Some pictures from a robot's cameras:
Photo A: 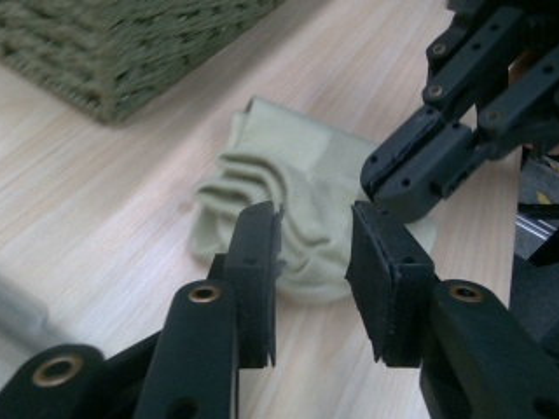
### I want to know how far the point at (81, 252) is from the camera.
Maybe 0.137 meters.

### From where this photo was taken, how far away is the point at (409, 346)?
I'd say 0.073 meters.

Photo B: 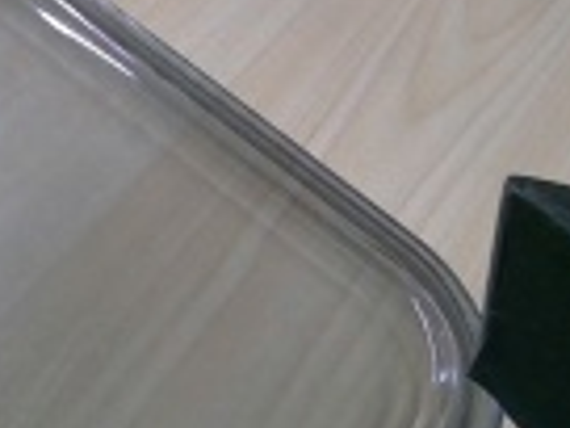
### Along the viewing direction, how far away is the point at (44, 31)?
Approximately 0.184 meters.

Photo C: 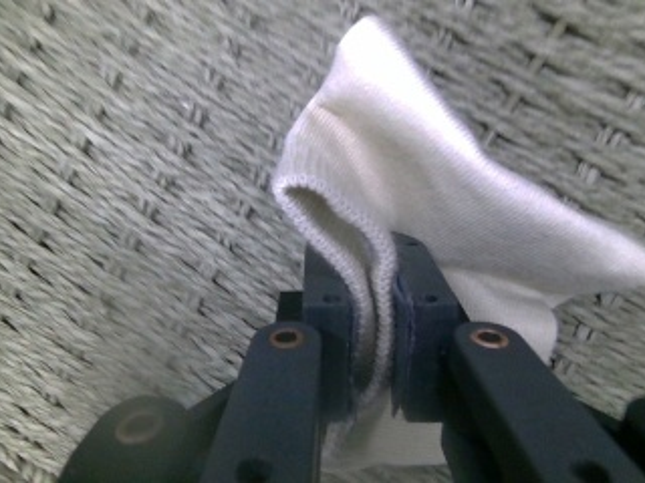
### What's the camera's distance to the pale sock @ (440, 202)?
I'd estimate 0.096 meters.

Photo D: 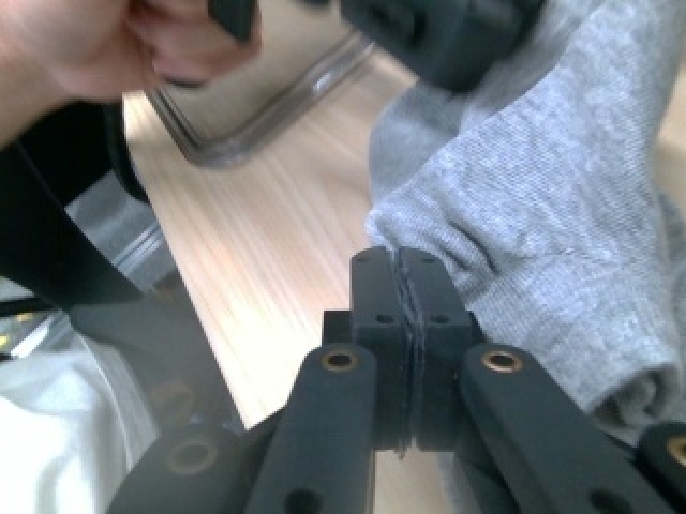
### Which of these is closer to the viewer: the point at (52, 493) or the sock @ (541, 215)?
Going with the sock @ (541, 215).

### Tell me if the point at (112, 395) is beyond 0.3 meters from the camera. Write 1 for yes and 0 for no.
0

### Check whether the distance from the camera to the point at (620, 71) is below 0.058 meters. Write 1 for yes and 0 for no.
0

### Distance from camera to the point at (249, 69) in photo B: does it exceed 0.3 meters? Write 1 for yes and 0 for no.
0

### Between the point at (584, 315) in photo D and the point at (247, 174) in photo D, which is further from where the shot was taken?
I think the point at (247, 174) in photo D.

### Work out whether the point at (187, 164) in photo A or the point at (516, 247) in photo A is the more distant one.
The point at (516, 247) in photo A is the farther one.

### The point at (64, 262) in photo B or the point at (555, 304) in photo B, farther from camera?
The point at (64, 262) in photo B.

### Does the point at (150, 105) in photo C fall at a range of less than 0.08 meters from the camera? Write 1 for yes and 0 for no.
0

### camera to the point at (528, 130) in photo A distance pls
The depth is 0.125 meters.

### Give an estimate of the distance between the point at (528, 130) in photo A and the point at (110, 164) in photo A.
Close to 0.159 meters.

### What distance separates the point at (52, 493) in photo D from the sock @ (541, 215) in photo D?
0.201 meters

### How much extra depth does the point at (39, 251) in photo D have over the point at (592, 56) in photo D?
Around 0.316 meters deeper.

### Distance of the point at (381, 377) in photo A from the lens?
Around 0.143 meters.

